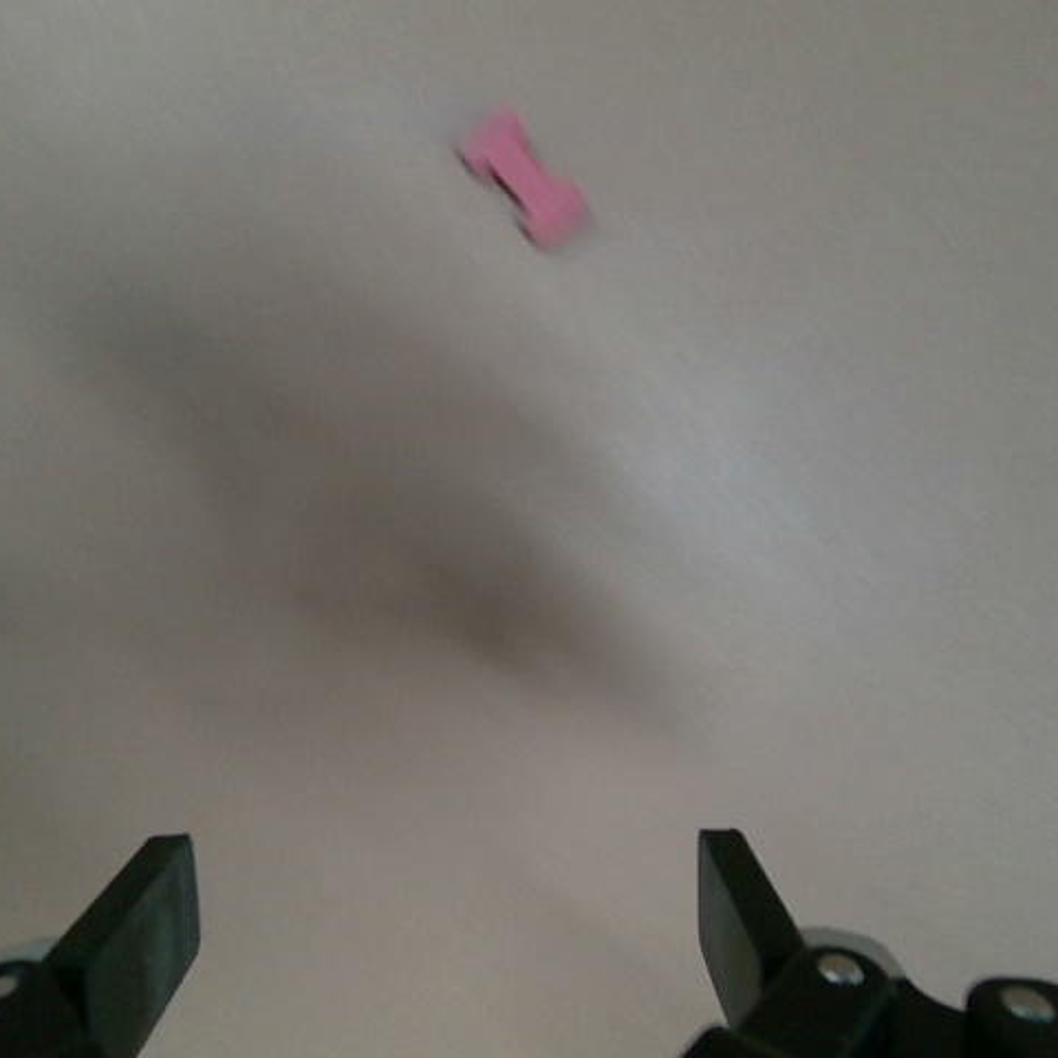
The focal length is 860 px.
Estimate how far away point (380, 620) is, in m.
0.244
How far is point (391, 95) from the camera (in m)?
0.223
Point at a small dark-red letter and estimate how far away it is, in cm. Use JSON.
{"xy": [525, 179], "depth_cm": 22.4}
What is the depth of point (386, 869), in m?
0.255
